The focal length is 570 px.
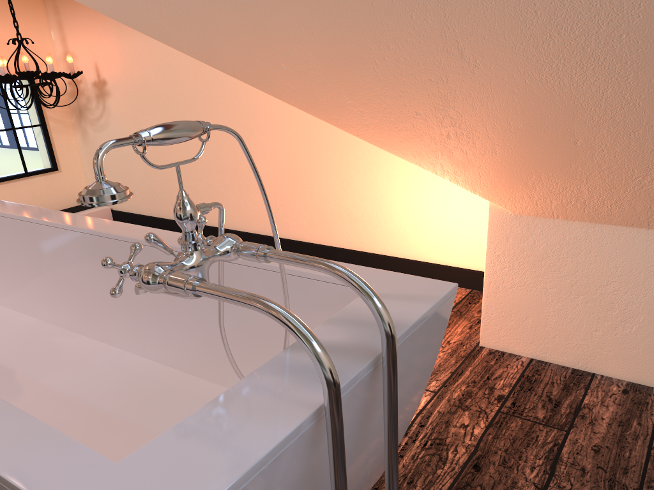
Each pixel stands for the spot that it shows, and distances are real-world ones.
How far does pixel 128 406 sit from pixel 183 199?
2.61 ft

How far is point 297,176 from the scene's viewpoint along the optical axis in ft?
10.2

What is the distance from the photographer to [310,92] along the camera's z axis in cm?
181

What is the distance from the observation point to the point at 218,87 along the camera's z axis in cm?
318

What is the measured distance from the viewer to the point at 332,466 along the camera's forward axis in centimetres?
79

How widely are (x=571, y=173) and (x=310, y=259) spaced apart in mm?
1099

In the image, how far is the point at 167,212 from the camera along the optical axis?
3.84m

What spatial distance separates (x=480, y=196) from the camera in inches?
75.7

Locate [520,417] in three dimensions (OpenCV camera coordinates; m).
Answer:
(0.61, 0.48, 1.80)

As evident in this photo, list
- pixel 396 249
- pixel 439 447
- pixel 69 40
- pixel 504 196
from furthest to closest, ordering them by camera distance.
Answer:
pixel 69 40, pixel 396 249, pixel 504 196, pixel 439 447

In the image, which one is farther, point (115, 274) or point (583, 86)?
point (115, 274)

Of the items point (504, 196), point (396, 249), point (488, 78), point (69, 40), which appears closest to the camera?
point (488, 78)

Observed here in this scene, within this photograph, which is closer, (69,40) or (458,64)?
(458,64)

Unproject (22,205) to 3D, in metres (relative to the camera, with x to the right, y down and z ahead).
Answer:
(-1.06, -0.22, 1.97)

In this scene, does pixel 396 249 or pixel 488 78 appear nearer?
pixel 488 78

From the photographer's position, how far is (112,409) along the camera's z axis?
1.43m

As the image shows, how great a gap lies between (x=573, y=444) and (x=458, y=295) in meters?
1.09

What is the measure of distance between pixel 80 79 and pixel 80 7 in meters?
0.46

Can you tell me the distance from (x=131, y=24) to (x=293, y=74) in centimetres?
60

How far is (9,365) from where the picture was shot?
65.4 inches

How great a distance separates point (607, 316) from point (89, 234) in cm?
167

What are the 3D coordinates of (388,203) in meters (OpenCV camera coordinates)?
(0.31, -0.32, 2.84)

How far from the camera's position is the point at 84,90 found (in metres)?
3.85
